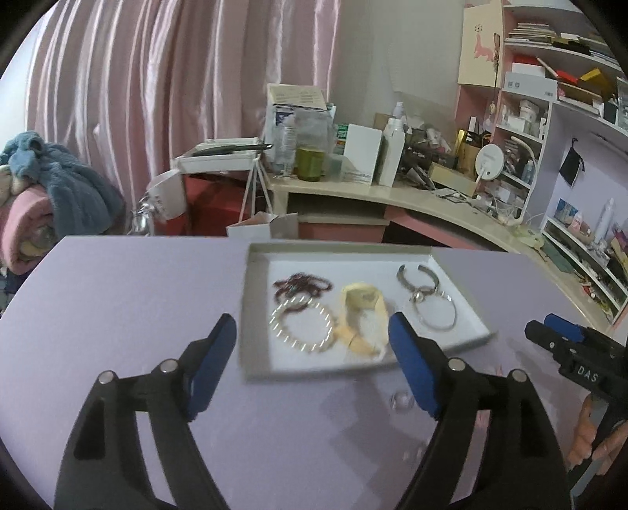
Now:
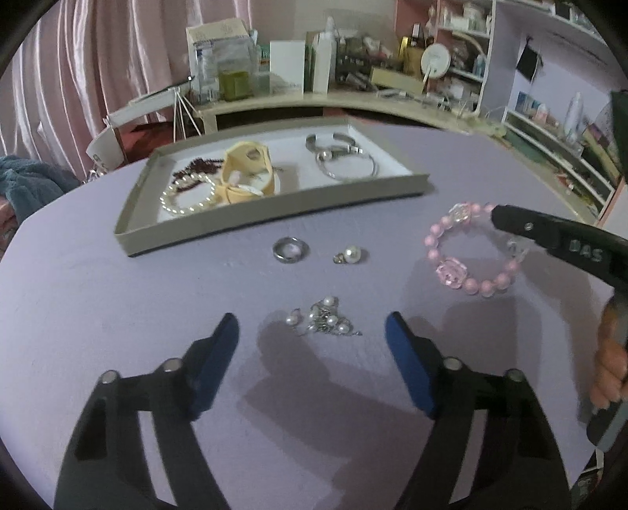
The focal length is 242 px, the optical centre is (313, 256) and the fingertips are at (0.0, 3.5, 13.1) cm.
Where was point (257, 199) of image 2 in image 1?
[377, 355]
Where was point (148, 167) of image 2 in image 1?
[247, 268]
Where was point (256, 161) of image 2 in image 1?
[367, 300]
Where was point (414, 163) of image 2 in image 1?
[486, 317]
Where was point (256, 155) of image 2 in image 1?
[370, 297]
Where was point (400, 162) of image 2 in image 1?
[476, 313]
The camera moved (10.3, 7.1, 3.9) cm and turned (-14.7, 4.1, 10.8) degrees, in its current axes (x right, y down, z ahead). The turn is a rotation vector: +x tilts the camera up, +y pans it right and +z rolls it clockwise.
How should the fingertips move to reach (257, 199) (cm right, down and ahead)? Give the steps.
In image 1: (377, 355)
Lens distortion: too large to triangulate
Estimated depth ≈ 17.3 cm
Right of the camera ≈ -4.1 cm
Down from the camera ≈ -4.3 cm
Offset = (right, down, depth) − fingertips = (-4.1, -4.3, 17.3) − (0.0, 3.5, 13.1) = (-4.1, -7.8, 4.2) cm
Is that point where the fingertips would close? no
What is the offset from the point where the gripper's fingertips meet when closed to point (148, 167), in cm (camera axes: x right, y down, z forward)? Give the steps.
In image 1: (247, 268)
Lens distortion: too large to triangulate
Estimated depth ≈ 23.0 cm
Right of the camera ≈ -20.2 cm
Down from the camera ≈ -10.8 cm
Offset = (right, down, depth) − fingertips = (-20.2, -10.8, 23.0) − (0.0, 3.5, 13.1) = (-20.2, -14.3, 9.9) cm
Is that point where the fingertips would close? no
